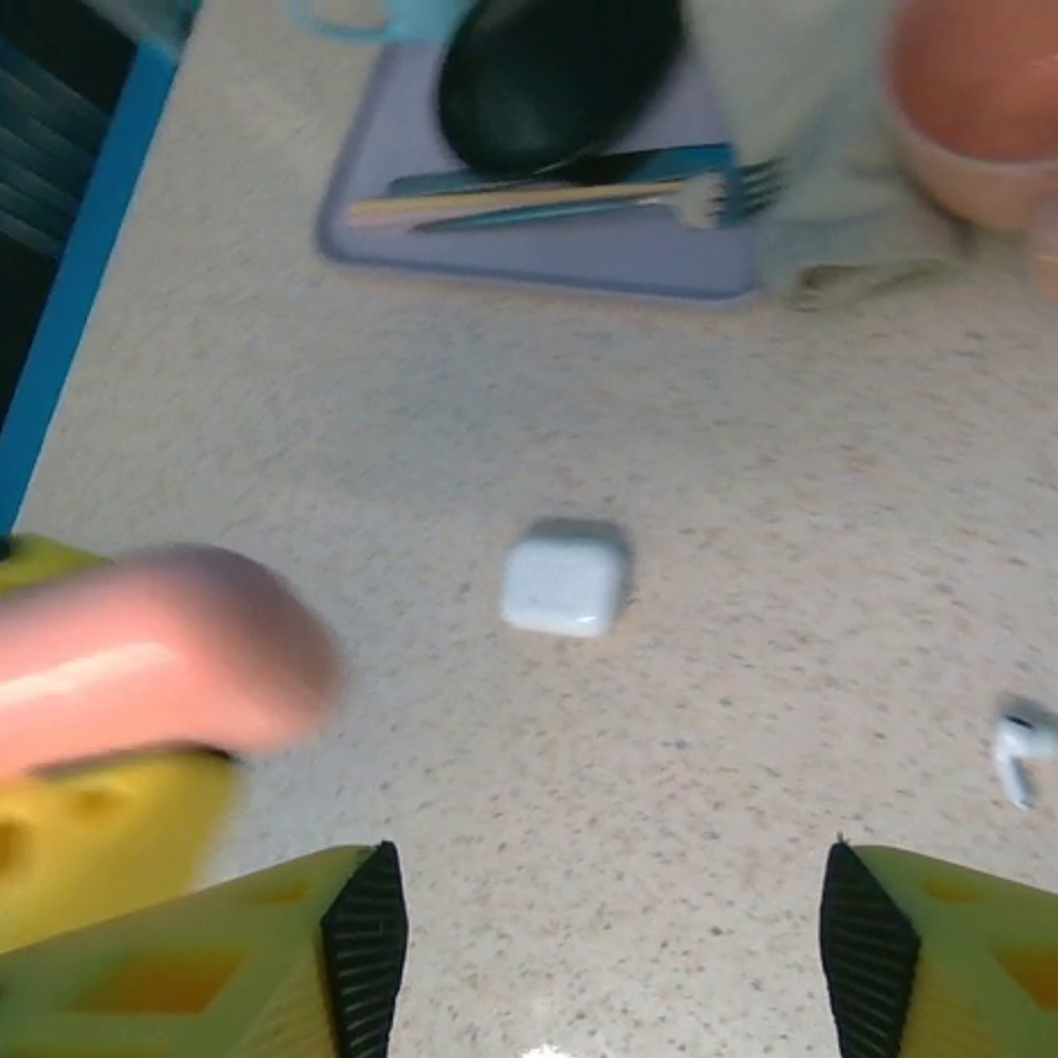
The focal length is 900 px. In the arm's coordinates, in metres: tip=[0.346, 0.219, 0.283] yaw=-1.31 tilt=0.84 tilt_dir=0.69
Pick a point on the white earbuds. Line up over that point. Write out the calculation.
White earbuds: at (1020, 750)
Going straight down, the gripper lands at: (923, 839)
Gap right in the picture ≈ 0.037 m
Gap up in the picture ≈ 0.030 m
Picture right, in the arm's axes = (cos(yaw), sin(yaw)) = (cos(-1.31), sin(-1.31)) = (0.258, -0.966)
Picture up, in the arm's axes = (-sin(yaw), cos(yaw)) = (0.966, 0.258)
Move = gap right × picture right + gap up × picture up = 0.037 × (0.258, -0.966) + 0.030 × (0.966, 0.258) = (0.039, -0.028) m
New position = tip + move = (0.346, 0.219) + (0.039, -0.028) = (0.385, 0.191) m
Length of the move = √(0.039² + (-0.028)²) = 0.048 m
Lined up already (within 0.02 m)? 0.048 ≥ 0.02, so no
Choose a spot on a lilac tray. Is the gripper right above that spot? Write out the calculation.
Lilac tray: at (549, 247)
Going straight down, the gripper lands at: (923, 839)
Gap right in the picture ≈ -0.153 m
Gap up in the picture ≈ 0.295 m
Picture right, in the arm's axes = (cos(yaw), sin(yaw)) = (cos(-1.31), sin(-1.31)) = (0.258, -0.966)
Picture up, in the arm's axes = (-sin(yaw), cos(yaw)) = (0.966, 0.258)
Move = gap right × picture right + gap up × picture up = -0.153 × (0.258, -0.966) + 0.295 × (0.966, 0.258) = (0.245, 0.224) m
New position = tip + move = (0.346, 0.219) + (0.245, 0.224) = (0.591, 0.443) m
Length of the move = √(0.245² + 0.224²) = 0.332 m
Lined up (within 0.02 m)? 0.332 ≥ 0.02, so no
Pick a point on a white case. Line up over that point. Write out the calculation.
White case: at (565, 579)
Going straight down, the gripper lands at: (923, 839)
Gap right in the picture ≈ -0.136 m
Gap up in the picture ≈ 0.111 m
Picture right, in the arm's axes = (cos(yaw), sin(yaw)) = (cos(-1.31), sin(-1.31)) = (0.258, -0.966)
Picture up, in the arm's axes = (-sin(yaw), cos(yaw)) = (0.966, 0.258)
Move = gap right × picture right + gap up × picture up = -0.136 × (0.258, -0.966) + 0.111 × (0.966, 0.258) = (0.072, 0.160) m
New position = tip + move = (0.346, 0.219) + (0.072, 0.160) = (0.418, 0.379) m
Length of the move = √(0.072² + 0.160²) = 0.175 m
Lined up already (within 0.02 m)? 0.175 ≥ 0.02, so no
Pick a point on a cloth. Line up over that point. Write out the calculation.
Cloth: at (803, 138)
Going straight down, the gripper lands at: (923, 839)
Gap right in the picture ≈ -0.014 m
Gap up in the picture ≈ 0.292 m
Picture right, in the arm's axes = (cos(yaw), sin(yaw)) = (cos(-1.31), sin(-1.31)) = (0.258, -0.966)
Picture up, in the arm's axes = (-sin(yaw), cos(yaw)) = (0.966, 0.258)
Move = gap right × picture right + gap up × picture up = -0.014 × (0.258, -0.966) + 0.292 × (0.966, 0.258) = (0.278, 0.089) m
New position = tip + move = (0.346, 0.219) + (0.278, 0.089) = (0.624, 0.308) m
Length of the move = √(0.278² + 0.089²) = 0.292 m
Lined up already (within 0.02 m)? 0.292 ≥ 0.02, so no
